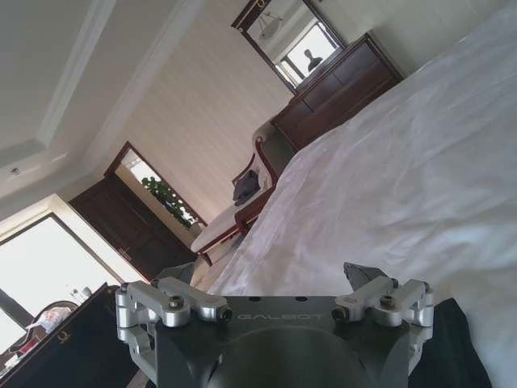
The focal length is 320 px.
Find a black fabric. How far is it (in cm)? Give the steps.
Position in the image: (246, 186)
Endpoints: (233, 199), (257, 176)
Span in pixels = √((257 − 233)² + (199 − 176)²) = 33 px
Real span ≈ 39.1 cm
Distance = focal length × real span ÷ span in pixels = 320 × 39.1 ÷ 33 = 379.2 cm
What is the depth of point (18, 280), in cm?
468.2
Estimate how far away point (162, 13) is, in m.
3.346
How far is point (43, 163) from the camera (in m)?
4.084
